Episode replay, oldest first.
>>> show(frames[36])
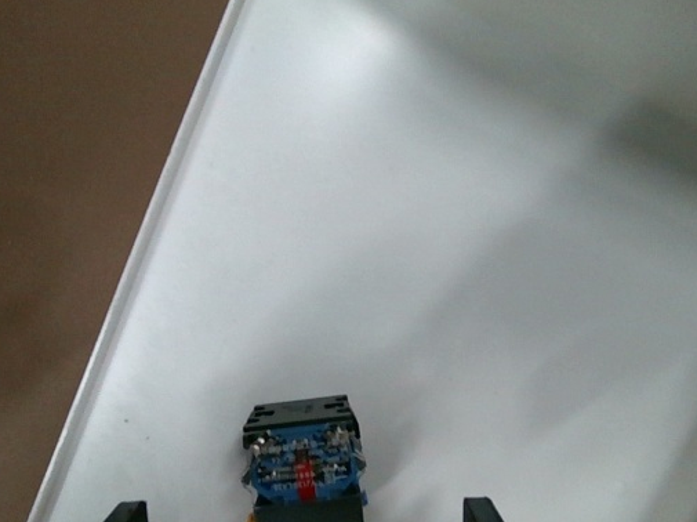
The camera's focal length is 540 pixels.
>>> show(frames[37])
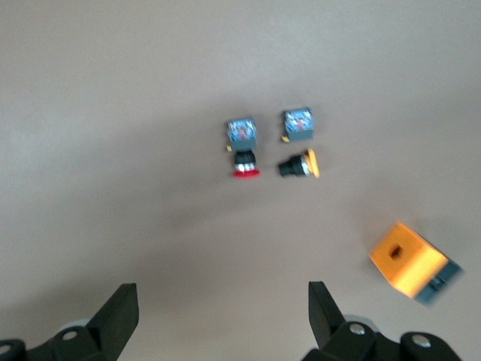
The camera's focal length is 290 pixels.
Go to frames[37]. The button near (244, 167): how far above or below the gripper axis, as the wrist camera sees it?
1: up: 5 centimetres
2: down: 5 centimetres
1: up: 5 centimetres
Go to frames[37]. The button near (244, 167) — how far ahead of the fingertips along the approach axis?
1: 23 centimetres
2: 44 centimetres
1: 23 centimetres
